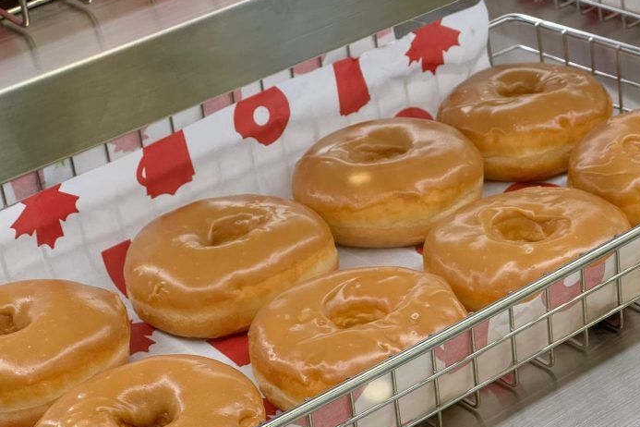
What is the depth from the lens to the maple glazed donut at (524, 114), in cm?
47.9
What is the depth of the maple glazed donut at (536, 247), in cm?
40.0
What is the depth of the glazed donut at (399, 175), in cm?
44.9
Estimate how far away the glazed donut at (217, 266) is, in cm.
41.4
